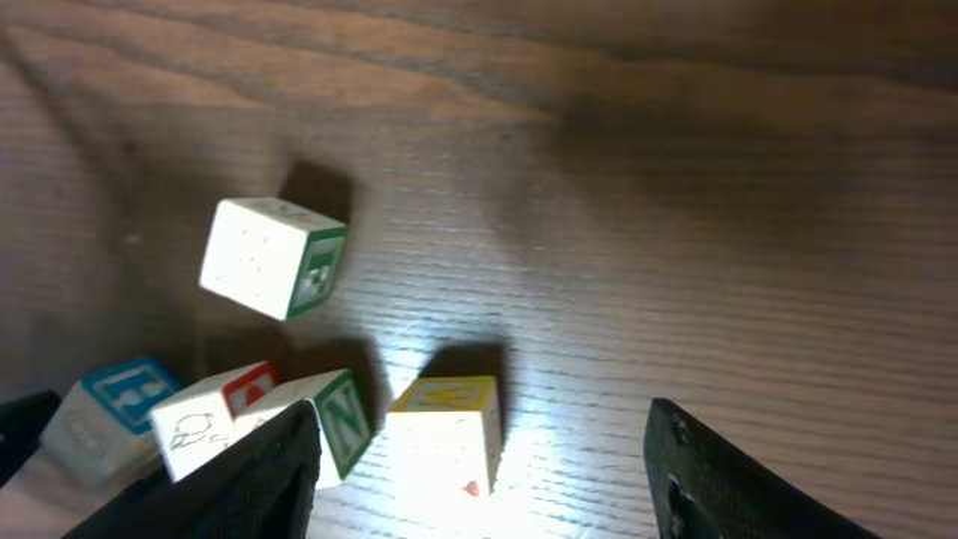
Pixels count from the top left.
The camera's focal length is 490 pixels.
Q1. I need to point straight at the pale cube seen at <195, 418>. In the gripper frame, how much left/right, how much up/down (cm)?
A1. You'd move 9.4 cm left and 4.2 cm down.

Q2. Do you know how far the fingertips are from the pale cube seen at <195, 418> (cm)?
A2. 11.6 cm away.

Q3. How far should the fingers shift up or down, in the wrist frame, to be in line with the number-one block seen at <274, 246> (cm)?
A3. A correction of 1.6 cm up.

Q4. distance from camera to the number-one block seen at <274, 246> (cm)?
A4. I'd estimate 14.5 cm.

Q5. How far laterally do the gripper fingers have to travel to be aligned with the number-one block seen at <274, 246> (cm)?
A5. From here, 6.0 cm left.

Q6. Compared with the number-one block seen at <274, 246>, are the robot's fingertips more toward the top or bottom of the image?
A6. The robot's fingertips are nearer the bottom of the image than the number-one block seen at <274, 246>.

